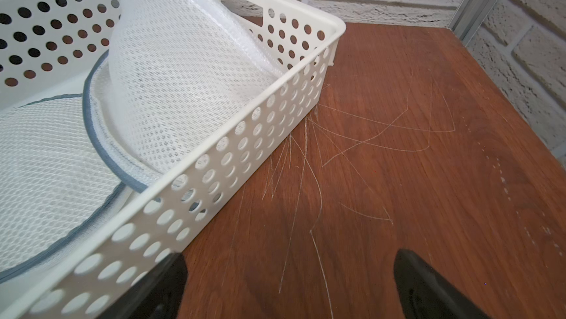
Question: what correction lines the end effector up with the white perforated basket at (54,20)? horizontal and vertical
Answer: 23.2 cm to the left, 8.8 cm up

Question: Distance the end effector must still advance to come level with the white perforated basket?
Answer: 17.5 cm

